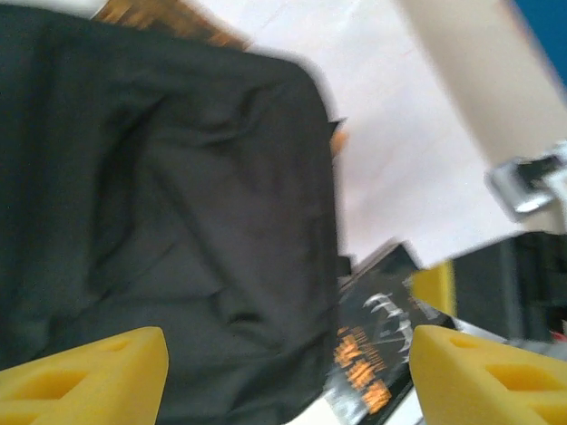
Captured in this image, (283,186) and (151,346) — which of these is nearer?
(151,346)

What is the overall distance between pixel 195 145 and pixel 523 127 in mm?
603

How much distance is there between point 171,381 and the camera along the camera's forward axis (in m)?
0.25

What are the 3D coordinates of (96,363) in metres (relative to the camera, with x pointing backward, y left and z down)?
(-0.072, 0.038, 0.031)

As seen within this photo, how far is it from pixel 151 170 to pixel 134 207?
0.094 feet

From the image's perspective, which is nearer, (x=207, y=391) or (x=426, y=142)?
(x=207, y=391)

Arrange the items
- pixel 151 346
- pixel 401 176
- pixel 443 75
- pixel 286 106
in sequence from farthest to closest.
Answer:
pixel 443 75 > pixel 401 176 > pixel 286 106 > pixel 151 346

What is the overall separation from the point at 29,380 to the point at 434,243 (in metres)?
0.53

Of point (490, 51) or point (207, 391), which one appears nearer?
point (207, 391)

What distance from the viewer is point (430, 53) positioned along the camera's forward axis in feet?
2.32

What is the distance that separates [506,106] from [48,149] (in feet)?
2.27

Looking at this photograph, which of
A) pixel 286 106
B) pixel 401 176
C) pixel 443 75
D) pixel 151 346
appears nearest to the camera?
pixel 151 346

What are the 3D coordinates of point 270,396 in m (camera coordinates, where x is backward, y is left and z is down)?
(-0.264, 0.009, 0.137)

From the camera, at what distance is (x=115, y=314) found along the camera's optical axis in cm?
24.3

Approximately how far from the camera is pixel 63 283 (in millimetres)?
234

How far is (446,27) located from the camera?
0.67 metres

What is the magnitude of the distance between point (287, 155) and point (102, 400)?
254 mm

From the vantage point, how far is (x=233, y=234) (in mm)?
268

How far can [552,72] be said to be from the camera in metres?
0.56

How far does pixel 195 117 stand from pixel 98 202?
9.8 cm

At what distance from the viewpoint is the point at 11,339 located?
8.91 inches

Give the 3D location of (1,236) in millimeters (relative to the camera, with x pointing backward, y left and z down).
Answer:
(-226, 181, 16)

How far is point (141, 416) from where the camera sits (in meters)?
0.08
